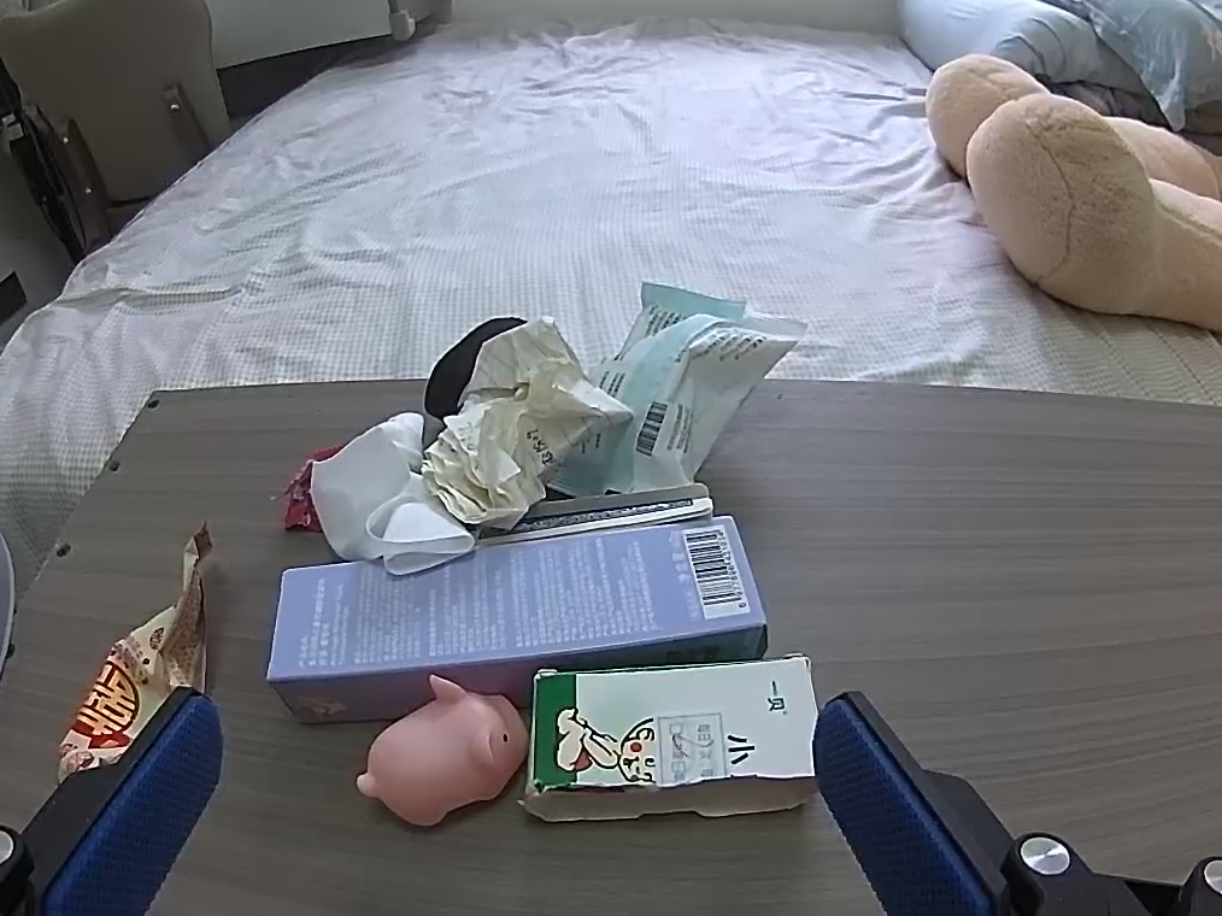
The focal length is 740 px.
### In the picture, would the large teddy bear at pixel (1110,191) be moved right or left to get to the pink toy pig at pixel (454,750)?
left

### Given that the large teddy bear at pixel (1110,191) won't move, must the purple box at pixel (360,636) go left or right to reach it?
right

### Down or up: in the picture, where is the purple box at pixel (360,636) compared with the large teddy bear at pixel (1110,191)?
down

